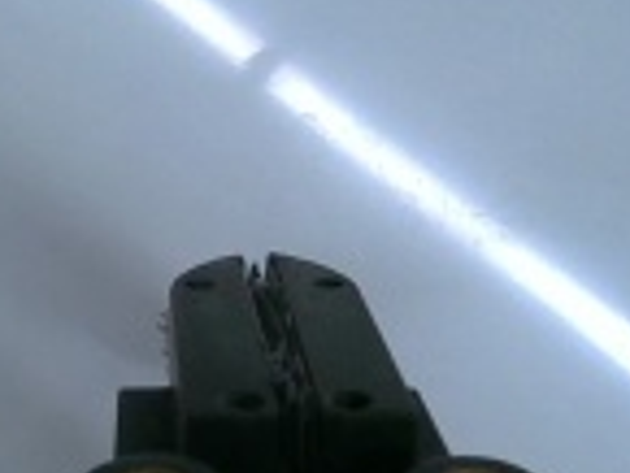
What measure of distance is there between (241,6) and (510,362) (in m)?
0.082

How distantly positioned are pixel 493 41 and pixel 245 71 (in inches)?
1.77

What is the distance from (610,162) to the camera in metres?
0.181

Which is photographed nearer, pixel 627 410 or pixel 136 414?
pixel 136 414

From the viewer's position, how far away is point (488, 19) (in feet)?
0.587

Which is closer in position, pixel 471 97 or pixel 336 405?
pixel 336 405

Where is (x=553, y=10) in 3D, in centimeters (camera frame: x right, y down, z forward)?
(4.2, -4.0, 17.9)

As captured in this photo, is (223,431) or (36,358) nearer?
(223,431)

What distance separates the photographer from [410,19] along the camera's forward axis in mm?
178

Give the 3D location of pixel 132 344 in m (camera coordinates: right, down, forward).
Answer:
(-0.034, 0.020, 0.174)

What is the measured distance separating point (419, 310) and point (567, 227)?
0.031m

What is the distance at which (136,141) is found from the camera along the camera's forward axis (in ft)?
0.570

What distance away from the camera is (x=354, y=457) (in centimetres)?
8.1

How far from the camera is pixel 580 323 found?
18.2cm

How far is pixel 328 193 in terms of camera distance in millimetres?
178

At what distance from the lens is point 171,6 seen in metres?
0.174

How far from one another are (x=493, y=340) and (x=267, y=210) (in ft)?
0.158

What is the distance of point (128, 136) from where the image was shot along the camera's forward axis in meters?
0.174

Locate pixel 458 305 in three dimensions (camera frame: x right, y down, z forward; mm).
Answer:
(26, 13, 180)

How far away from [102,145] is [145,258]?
22 millimetres

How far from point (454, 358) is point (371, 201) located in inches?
1.29
